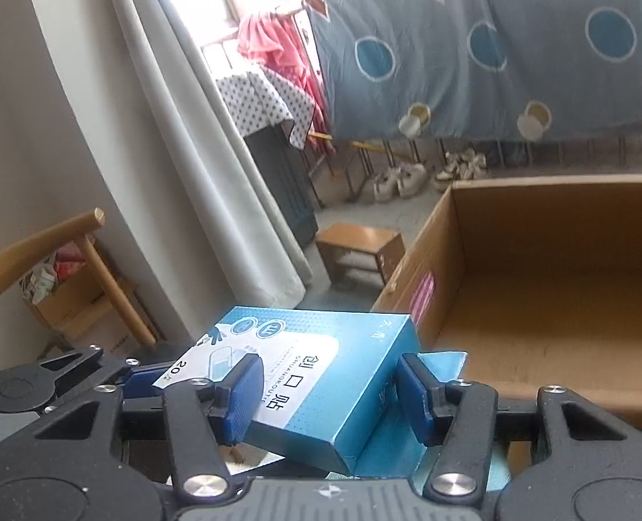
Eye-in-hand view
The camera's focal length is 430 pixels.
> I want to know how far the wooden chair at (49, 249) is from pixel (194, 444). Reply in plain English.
It's about 71.5 cm.
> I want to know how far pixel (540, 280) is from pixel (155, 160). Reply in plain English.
It's about 104.0 cm.
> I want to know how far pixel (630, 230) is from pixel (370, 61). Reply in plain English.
It's about 173.1 cm.
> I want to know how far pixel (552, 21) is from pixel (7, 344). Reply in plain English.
It's about 234.0 cm.
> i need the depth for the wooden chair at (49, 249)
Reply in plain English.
Depth: 63.0 cm.
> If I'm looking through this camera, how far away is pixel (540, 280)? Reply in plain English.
Estimated at 42.7 cm.
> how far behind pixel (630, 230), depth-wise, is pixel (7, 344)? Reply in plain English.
I'd say 82.0 cm.
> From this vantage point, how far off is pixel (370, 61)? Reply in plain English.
183.3 cm or so.
